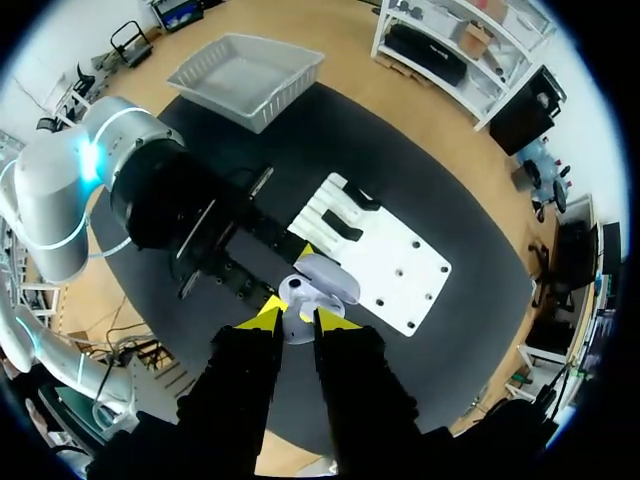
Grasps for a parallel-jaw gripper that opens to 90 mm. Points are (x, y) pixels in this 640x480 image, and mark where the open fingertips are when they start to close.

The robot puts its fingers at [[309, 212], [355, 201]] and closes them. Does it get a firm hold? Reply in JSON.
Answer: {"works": false, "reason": "slips"}

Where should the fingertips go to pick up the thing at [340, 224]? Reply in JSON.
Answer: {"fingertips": [[332, 238], [346, 217]]}

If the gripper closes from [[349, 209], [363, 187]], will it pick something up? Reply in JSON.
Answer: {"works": true}

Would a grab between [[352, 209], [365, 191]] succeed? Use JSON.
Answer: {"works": true}

